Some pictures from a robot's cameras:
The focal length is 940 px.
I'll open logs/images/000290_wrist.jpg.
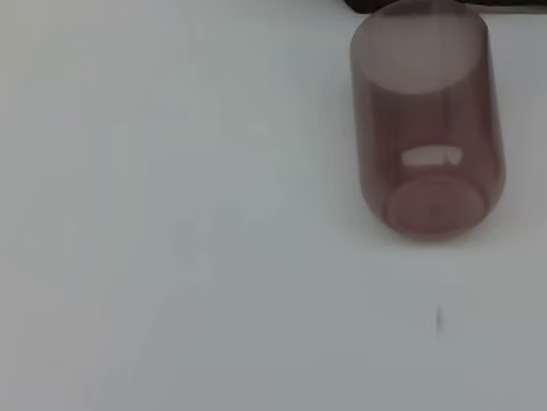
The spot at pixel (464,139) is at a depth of 0.394 m.
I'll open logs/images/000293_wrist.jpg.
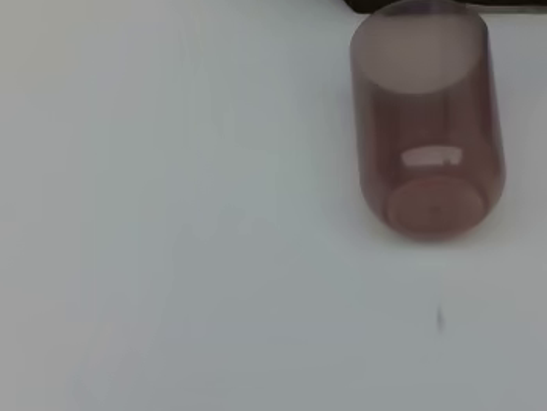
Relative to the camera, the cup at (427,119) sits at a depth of 0.396 m.
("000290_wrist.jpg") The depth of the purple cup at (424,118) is 0.397 m.
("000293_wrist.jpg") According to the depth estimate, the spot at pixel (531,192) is 0.440 m from the camera.
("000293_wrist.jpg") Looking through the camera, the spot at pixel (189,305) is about 0.406 m away.
